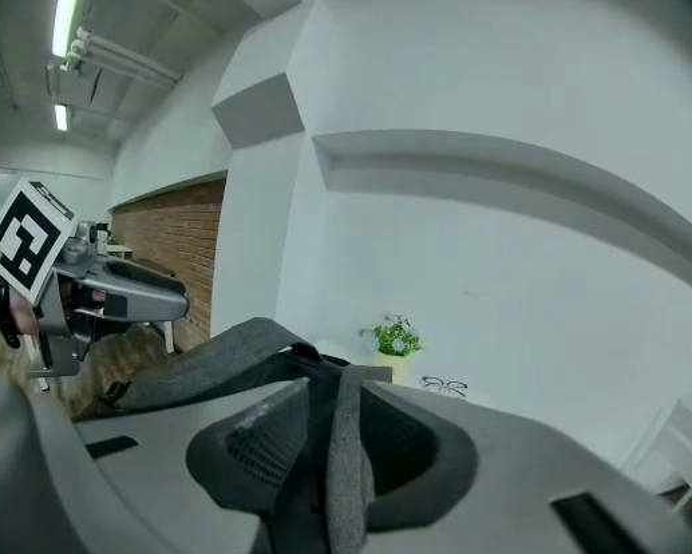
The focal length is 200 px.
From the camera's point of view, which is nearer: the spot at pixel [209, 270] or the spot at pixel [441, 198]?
Pretty sure it's the spot at pixel [441, 198].
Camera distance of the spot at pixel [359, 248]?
Roughly 0.739m.
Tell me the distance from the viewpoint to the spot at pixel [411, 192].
Maybe 0.657m.
